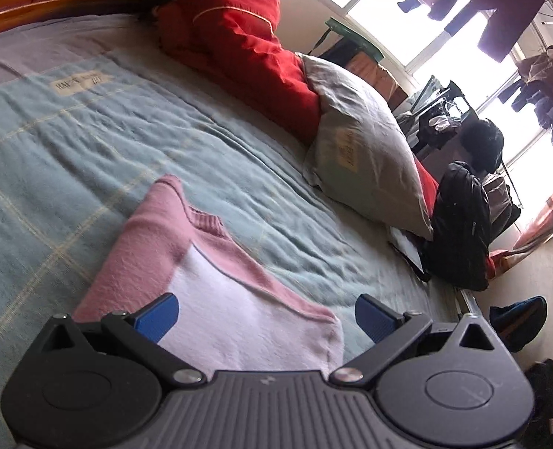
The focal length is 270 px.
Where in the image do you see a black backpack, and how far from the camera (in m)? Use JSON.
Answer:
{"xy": [461, 222], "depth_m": 0.716}

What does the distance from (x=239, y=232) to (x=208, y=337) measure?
0.172 meters

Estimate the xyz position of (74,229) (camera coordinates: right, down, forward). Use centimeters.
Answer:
(-17.9, 0.3, 19.5)

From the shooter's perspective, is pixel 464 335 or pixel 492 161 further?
pixel 492 161

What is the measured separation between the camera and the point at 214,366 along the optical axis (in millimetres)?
169

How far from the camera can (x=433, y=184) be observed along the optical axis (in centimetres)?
98.5

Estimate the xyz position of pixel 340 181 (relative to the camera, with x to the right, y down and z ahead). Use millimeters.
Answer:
(144, -97, 597)

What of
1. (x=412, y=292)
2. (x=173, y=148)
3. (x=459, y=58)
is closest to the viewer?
(x=173, y=148)

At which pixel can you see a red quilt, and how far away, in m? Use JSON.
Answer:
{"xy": [241, 46], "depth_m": 0.544}

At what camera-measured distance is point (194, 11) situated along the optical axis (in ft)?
1.613

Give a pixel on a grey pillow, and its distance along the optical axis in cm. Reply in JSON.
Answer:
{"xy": [362, 146], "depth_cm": 61.9}

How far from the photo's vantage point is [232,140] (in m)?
0.462

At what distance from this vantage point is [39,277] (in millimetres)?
151

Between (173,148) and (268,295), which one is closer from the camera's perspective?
(268,295)

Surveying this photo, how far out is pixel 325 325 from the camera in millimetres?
268

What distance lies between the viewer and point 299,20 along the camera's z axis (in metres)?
1.735

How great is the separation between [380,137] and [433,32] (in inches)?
84.61

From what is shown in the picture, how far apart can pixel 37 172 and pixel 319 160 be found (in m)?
0.537

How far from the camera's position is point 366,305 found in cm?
12.7

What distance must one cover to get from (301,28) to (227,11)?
5.497 ft
